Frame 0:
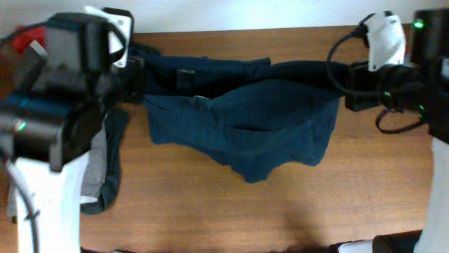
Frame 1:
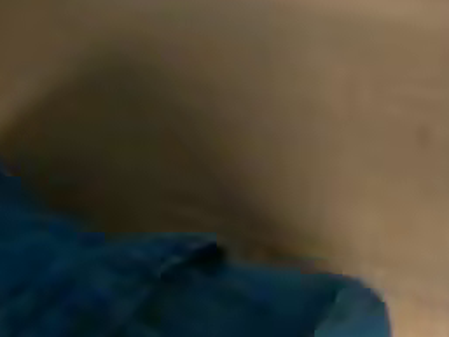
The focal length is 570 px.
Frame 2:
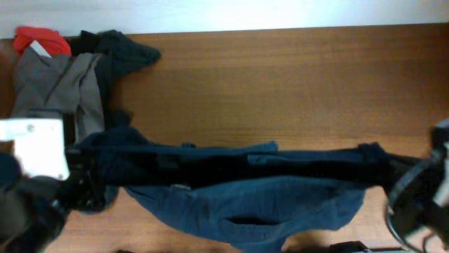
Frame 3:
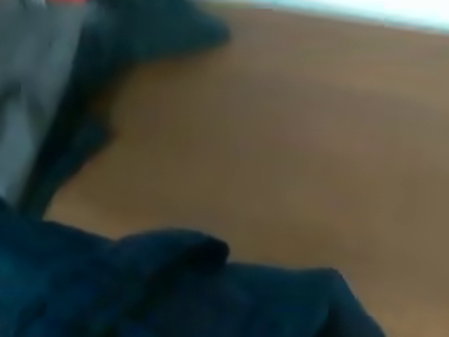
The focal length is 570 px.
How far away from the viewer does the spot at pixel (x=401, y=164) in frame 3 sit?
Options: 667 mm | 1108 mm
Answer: 667 mm
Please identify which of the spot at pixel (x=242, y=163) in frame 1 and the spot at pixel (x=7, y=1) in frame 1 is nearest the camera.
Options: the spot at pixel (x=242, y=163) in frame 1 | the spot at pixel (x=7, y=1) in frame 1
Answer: the spot at pixel (x=242, y=163) in frame 1
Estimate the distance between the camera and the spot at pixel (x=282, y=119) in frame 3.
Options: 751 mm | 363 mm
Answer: 751 mm
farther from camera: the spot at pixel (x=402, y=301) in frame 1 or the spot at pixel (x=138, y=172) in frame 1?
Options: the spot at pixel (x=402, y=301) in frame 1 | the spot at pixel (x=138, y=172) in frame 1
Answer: the spot at pixel (x=138, y=172) in frame 1
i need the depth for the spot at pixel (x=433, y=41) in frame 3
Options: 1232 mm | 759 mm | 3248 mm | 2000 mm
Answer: 759 mm
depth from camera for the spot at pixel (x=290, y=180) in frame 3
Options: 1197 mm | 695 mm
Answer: 695 mm
